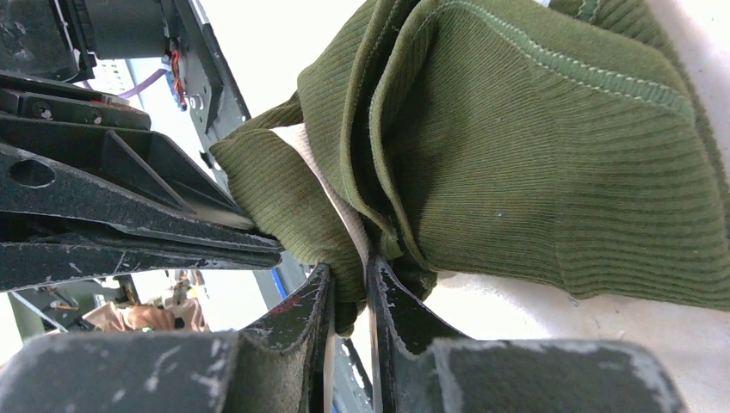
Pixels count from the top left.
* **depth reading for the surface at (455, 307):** 14.0 cm.
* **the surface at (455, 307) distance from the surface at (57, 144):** 15.3 cm.
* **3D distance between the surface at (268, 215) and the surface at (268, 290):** 19.2 cm.
